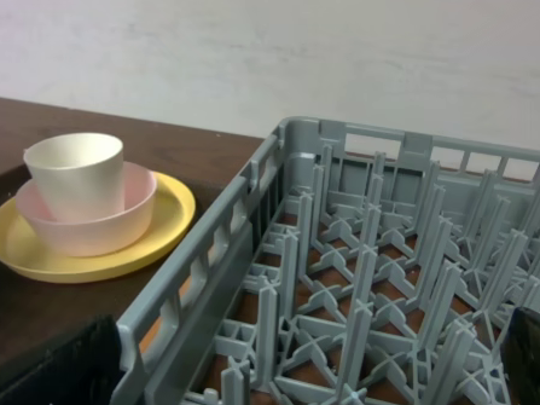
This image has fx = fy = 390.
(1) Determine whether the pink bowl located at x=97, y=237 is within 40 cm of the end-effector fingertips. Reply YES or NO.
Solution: YES
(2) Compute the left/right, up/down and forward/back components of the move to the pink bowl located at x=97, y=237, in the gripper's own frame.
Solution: 17.8 cm to the left; 9.5 cm down; 21.6 cm forward
